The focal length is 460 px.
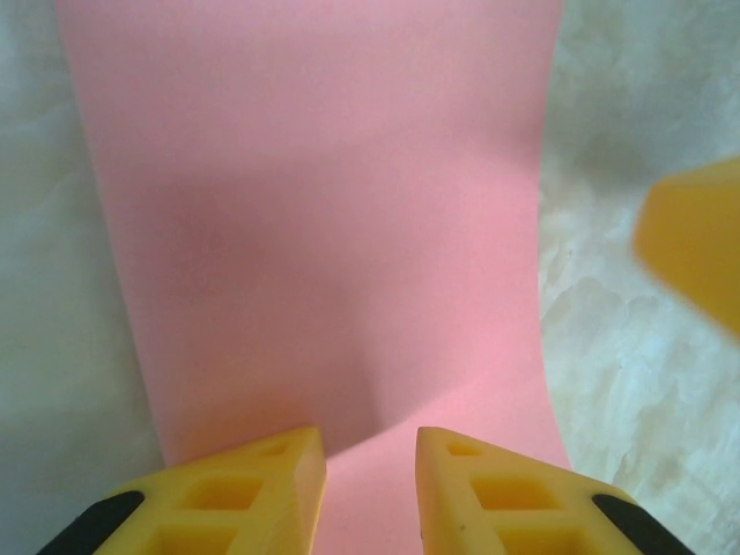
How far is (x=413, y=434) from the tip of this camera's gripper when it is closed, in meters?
0.018

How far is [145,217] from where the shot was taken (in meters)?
0.067

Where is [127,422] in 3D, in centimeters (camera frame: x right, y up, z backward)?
(-3.8, -2.3, -7.3)

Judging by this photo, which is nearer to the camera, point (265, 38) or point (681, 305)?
point (265, 38)

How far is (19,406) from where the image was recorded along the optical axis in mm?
64

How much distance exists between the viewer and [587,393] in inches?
5.72

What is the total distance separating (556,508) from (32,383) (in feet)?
0.249

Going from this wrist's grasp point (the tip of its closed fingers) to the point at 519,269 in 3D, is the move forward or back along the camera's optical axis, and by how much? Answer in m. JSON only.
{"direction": "forward", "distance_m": 0.020}

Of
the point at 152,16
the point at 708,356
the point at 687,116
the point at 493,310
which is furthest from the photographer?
the point at 708,356

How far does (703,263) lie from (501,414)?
74 millimetres

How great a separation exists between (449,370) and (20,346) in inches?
3.29

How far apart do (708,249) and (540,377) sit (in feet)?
0.249

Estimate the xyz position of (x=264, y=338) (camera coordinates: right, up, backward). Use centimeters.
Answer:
(-1.8, -1.0, -8.2)

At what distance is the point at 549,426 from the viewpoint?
0.138m

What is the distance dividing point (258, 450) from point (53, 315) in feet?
0.125

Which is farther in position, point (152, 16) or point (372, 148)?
point (372, 148)

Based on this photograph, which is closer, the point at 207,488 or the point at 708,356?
the point at 207,488

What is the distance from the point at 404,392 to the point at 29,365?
0.230 ft

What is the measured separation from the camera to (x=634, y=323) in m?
0.150

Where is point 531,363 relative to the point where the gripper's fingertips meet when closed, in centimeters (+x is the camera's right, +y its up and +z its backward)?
(4.6, 1.2, -3.2)

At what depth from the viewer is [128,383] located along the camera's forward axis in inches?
2.81

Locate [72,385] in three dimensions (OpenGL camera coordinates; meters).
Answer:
(-0.043, -0.016, -0.067)

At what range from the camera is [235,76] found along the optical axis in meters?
0.069

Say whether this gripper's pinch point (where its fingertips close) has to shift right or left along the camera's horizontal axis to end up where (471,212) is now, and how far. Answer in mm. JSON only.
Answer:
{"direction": "right", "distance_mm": 23}

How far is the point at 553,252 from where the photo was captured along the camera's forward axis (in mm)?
119

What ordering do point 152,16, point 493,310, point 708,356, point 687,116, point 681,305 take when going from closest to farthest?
point 152,16 < point 493,310 < point 687,116 < point 681,305 < point 708,356

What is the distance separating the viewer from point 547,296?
122 millimetres
